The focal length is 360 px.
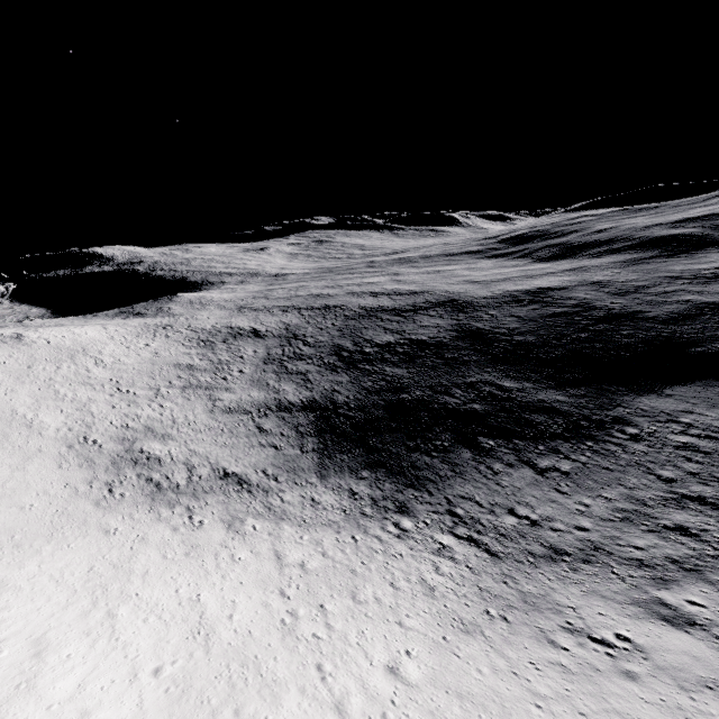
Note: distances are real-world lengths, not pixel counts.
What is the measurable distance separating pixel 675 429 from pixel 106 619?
44.6 meters

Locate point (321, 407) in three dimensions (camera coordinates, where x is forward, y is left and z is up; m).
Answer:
(47.38, 4.96, -6.29)

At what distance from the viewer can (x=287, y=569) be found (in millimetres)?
24844

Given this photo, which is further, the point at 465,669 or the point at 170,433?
the point at 170,433

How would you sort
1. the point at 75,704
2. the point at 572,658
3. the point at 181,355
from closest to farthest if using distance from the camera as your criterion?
the point at 75,704
the point at 572,658
the point at 181,355

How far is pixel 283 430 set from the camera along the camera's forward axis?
43.1 meters

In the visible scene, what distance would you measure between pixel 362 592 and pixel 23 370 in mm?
49926

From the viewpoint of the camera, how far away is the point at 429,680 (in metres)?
16.9

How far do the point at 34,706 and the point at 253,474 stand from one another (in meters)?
22.2

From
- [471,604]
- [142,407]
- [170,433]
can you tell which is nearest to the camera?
[471,604]

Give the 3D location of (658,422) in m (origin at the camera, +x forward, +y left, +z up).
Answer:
(33.56, -27.95, -5.93)

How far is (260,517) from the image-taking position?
31219 mm

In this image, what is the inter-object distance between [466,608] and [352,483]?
16.0m

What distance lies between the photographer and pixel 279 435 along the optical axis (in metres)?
42.3

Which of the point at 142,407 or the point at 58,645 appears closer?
the point at 58,645

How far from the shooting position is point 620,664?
16547mm

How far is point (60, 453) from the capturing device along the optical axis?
1355 inches

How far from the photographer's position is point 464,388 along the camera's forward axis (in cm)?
4675

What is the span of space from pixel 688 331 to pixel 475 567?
144 ft

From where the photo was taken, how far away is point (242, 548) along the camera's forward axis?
27.0 metres

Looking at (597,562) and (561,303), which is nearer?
(597,562)

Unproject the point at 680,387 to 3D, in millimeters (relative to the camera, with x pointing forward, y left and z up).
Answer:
(37531, -33485, -2873)

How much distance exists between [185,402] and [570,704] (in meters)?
45.2
